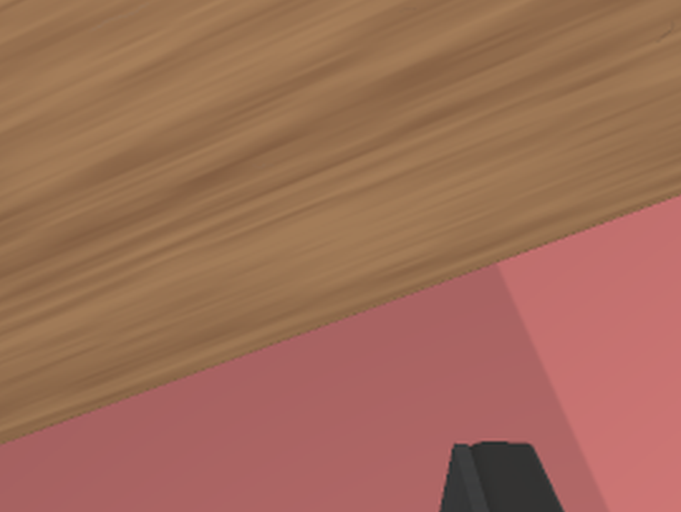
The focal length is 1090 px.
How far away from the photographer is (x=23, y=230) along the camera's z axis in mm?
464

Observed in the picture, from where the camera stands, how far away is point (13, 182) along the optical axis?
1.477 ft

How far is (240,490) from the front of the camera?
78.8cm

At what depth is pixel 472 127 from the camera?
467mm

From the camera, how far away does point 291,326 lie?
512 millimetres

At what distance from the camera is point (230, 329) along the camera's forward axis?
0.508 metres

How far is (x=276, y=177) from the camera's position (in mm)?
467
